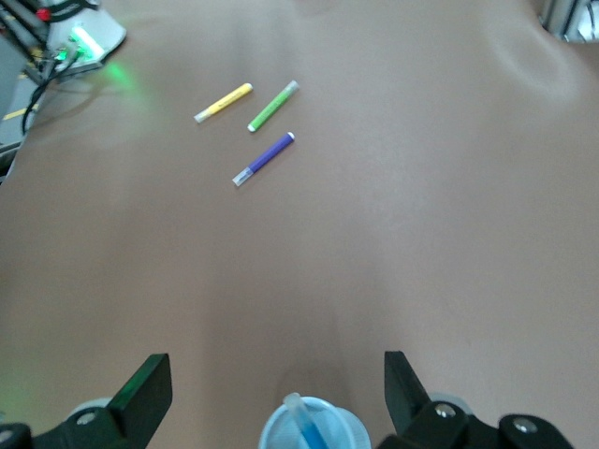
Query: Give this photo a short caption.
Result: Markers and a cup on a tabletop
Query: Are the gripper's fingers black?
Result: Yes, they are
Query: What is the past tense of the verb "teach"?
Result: Taught
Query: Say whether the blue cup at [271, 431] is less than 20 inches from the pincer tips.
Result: Yep
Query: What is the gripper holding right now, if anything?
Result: Nothing, it looks empty
